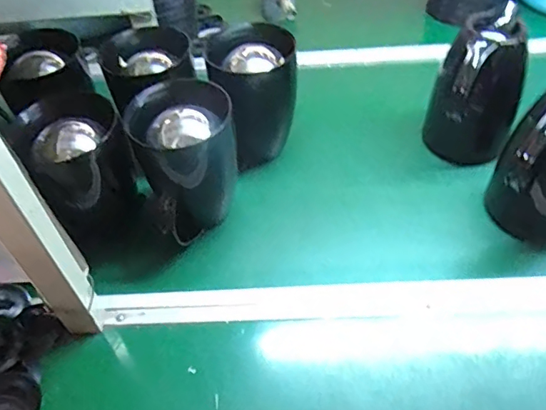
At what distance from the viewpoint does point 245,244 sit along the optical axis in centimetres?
71.4

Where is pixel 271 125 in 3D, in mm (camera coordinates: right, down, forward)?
(-2, -119, 752)

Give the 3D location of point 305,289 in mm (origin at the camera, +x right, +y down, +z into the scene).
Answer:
(42, 108, 643)

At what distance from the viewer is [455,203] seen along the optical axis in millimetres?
743

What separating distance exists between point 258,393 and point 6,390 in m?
0.275

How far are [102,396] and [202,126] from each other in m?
0.338

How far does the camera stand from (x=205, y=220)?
0.698 metres

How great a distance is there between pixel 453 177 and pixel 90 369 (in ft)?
1.881

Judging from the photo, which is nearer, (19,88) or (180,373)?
(180,373)

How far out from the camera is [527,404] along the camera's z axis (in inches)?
21.09

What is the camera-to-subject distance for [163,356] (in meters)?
0.594

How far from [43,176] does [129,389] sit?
0.917 ft

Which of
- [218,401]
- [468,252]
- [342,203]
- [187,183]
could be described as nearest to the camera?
[218,401]

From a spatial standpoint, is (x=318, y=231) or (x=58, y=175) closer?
(x=58, y=175)

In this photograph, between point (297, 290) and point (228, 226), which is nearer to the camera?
point (297, 290)

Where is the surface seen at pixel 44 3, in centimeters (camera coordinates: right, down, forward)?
(-51.7, -45.5, 113.5)

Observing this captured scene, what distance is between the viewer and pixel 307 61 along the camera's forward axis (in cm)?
94.7

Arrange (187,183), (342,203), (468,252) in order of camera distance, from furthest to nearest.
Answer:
(342,203) > (468,252) > (187,183)

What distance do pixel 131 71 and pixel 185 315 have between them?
358 mm

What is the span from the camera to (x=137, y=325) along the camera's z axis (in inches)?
24.38

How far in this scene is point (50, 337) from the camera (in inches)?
23.73

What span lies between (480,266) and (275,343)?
0.979 ft

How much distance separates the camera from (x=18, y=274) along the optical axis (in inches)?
22.97
